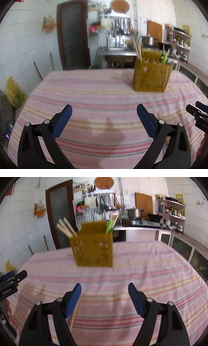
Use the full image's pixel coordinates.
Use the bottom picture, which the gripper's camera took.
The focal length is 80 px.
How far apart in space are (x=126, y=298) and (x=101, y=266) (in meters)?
0.16

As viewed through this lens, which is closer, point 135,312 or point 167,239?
point 135,312

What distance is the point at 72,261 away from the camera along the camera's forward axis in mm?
355

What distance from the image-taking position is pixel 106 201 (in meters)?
1.13

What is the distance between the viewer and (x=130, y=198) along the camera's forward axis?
1138 millimetres

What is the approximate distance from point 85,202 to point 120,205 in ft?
2.04

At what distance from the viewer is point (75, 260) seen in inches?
12.29

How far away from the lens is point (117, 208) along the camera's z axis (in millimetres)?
1210

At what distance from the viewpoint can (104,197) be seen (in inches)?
42.74

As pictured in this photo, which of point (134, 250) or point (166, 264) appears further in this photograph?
point (134, 250)

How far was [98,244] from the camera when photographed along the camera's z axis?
0.847 feet

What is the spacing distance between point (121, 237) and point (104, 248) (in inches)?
37.38

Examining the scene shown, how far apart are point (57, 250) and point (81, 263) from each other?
0.30 m

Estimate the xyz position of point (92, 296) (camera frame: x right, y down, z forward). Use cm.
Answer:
(-3.3, 9.1, 19.8)

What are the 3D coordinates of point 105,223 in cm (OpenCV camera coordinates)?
(0.5, -15.2, 28.5)

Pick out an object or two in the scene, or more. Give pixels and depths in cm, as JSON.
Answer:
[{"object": "green utensil", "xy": [109, 227], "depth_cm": 27.4}]

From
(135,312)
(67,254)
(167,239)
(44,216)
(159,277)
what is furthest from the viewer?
(44,216)

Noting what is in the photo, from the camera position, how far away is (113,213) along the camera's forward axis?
1.30 metres
